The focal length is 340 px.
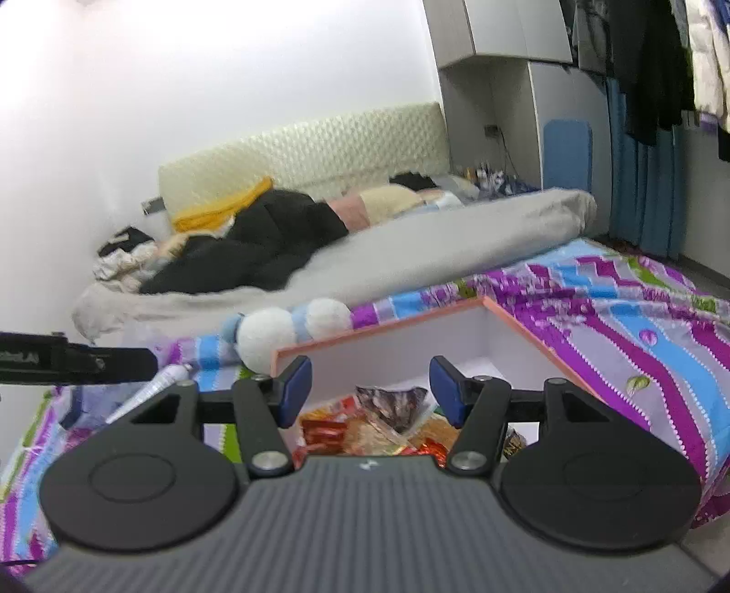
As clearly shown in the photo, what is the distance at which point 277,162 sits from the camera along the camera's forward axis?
1.869 meters

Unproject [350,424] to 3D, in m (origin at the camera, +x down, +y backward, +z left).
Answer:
(0.190, -0.426, 0.028)

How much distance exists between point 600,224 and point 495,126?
1.033 m

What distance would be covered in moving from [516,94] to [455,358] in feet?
6.197

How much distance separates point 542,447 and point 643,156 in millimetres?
2496

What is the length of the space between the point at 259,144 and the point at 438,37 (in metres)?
1.294

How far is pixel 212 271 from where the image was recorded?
86.4cm

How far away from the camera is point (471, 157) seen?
2.103 metres

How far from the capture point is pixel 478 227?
3.073 ft

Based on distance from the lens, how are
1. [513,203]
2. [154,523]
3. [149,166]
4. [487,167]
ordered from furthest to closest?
[487,167] > [149,166] > [513,203] > [154,523]

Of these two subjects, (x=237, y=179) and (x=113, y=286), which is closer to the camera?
(x=113, y=286)

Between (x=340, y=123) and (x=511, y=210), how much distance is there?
129.0 centimetres

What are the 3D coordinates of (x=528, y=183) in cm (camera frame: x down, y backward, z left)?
(-63.4, -192.9, -99.4)

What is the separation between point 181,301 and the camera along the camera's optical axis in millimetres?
799

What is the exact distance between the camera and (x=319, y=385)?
1.708 feet

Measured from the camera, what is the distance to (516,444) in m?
0.334

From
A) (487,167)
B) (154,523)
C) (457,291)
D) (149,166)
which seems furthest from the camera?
(487,167)

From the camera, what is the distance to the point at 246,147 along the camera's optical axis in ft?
5.917

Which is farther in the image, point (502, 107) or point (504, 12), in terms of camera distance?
point (502, 107)

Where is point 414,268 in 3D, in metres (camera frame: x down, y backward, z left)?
(-0.033, -0.788, -0.101)

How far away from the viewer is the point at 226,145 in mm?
1778

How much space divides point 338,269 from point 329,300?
27.1 centimetres

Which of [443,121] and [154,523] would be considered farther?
[443,121]
